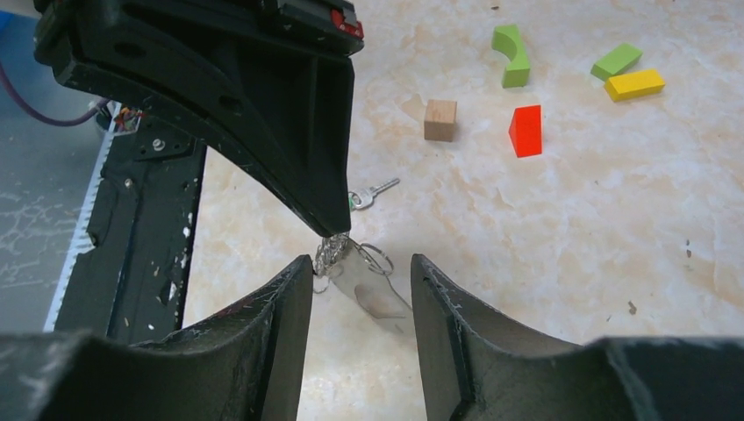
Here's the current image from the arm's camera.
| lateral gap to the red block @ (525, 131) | right by 15.6 centimeters |
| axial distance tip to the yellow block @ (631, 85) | 27.6 centimeters |
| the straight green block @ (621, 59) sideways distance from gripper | right by 27.8 centimeters |
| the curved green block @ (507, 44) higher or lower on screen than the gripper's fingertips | higher |
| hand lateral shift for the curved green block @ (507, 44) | right by 16.2 centimeters |
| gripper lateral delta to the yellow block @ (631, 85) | right by 27.7 centimeters |
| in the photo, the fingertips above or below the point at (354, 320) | above |
